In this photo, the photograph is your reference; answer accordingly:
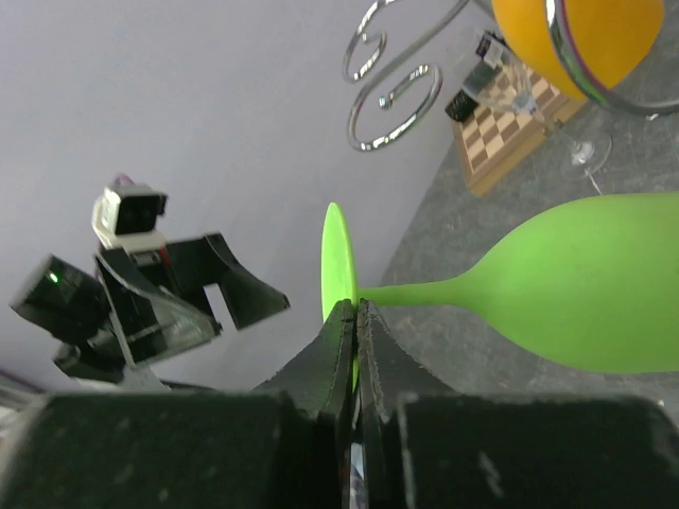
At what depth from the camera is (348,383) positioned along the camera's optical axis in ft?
0.279

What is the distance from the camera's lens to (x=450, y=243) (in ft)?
2.322

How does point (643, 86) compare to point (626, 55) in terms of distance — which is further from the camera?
point (643, 86)

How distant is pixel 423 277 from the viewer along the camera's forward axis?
0.735 meters

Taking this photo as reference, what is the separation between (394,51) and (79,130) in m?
0.555

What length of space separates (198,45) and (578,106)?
0.584 meters

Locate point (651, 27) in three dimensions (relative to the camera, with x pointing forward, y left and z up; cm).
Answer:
(29.0, -20.6, 15.0)

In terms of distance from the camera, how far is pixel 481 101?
1.607 feet

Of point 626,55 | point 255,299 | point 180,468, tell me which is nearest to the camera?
point 180,468

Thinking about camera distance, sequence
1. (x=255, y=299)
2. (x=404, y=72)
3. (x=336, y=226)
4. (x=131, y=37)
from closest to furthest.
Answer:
(x=336, y=226) < (x=255, y=299) < (x=131, y=37) < (x=404, y=72)

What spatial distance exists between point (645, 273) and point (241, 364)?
2.615 ft

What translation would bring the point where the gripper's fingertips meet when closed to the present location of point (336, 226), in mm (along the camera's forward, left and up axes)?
(25, 7, 28)

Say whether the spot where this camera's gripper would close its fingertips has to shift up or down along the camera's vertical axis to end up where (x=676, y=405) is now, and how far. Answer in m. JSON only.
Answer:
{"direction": "down", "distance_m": 0.100}

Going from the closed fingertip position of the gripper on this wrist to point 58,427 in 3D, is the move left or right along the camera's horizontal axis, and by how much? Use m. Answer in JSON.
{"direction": "left", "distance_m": 0.026}

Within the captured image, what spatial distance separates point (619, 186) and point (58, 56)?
2.555 ft

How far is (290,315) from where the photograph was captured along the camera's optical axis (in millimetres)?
881

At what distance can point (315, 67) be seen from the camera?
2.680 ft

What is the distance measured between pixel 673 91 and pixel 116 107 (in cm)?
75.2

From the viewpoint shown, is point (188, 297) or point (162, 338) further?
point (188, 297)

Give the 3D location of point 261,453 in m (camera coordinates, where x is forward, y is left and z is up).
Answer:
(0.032, 0.005, -0.014)

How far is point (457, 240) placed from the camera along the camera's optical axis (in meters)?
0.696

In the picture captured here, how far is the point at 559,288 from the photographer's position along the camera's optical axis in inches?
6.38

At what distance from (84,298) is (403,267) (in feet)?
1.673

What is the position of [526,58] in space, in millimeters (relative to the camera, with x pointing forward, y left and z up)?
(322, -135, 141)

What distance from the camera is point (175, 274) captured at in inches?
16.74

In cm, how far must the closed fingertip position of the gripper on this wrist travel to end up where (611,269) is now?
9.2

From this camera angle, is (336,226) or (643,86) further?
(643,86)
